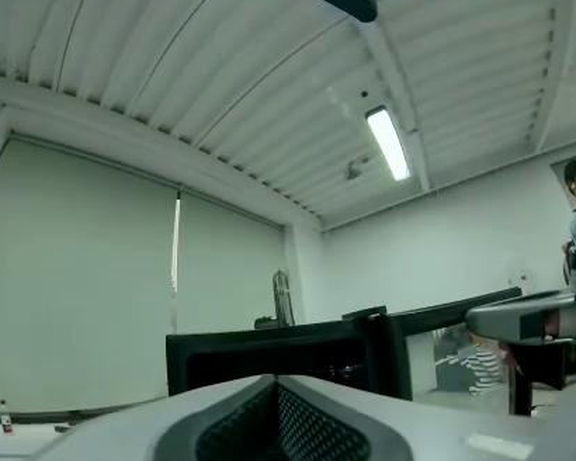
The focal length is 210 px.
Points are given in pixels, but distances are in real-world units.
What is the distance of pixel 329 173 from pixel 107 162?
2.515m

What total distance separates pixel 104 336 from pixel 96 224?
2.958ft

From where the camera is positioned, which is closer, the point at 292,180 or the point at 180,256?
the point at 180,256

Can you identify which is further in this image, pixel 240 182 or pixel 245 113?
pixel 240 182

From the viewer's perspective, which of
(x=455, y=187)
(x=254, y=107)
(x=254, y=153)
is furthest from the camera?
(x=455, y=187)

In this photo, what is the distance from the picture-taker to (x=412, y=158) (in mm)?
2406

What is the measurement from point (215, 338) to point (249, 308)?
2164mm

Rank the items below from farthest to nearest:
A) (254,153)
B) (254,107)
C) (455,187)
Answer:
1. (455,187)
2. (254,153)
3. (254,107)

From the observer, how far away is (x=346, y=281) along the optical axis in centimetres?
342.9

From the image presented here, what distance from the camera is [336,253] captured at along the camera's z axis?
3.696 meters

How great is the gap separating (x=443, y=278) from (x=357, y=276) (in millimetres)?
1298

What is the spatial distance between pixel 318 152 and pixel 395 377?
98.57 inches

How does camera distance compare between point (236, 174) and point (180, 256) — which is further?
point (236, 174)

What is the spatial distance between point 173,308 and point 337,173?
2.545 meters

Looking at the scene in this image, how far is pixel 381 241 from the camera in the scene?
130.49 inches

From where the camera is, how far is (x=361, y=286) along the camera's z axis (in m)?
3.264

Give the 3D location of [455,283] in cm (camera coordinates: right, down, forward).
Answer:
(235.5, 62.5, 250.8)

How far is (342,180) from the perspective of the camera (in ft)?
9.913

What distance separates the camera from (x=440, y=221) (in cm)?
287.2

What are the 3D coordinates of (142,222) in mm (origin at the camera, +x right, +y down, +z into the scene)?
(-1299, -117, 1681)

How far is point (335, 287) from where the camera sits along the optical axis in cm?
351.2

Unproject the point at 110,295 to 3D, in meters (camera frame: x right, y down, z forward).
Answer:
(-1.360, 0.445, 1.248)

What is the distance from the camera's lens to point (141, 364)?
3.980 ft
